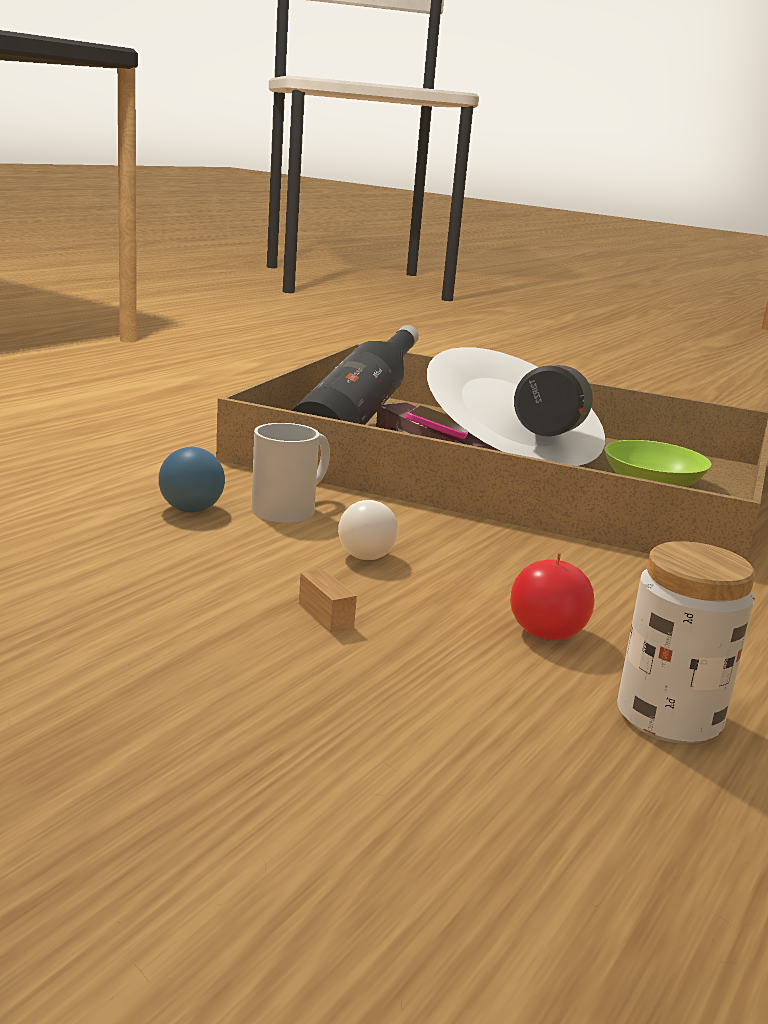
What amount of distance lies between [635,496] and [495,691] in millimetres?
351

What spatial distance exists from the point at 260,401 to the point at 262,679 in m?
0.580

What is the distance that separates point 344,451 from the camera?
3.739 ft

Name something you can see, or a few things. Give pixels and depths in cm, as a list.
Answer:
- block (327, 600): 82.6 cm
- ball (191, 479): 100.7 cm

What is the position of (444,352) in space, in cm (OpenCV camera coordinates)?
(7.9, -20.9, 134.2)

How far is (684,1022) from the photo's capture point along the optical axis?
0.490m

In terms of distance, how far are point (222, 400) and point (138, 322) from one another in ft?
2.651

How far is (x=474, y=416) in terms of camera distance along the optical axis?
1.269 metres

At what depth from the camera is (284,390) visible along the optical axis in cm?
132.4

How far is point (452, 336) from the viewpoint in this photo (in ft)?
6.663

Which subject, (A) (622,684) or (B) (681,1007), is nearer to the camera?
(B) (681,1007)

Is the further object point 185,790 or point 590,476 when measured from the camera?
point 590,476

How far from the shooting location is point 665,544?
28.56 inches

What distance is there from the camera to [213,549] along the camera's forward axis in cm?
96.4

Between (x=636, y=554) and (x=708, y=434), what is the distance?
405 millimetres

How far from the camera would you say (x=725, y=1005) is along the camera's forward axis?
19.77 inches

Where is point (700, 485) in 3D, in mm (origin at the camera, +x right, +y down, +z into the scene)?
(390, -33, 1260)

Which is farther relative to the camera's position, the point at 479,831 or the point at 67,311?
the point at 67,311
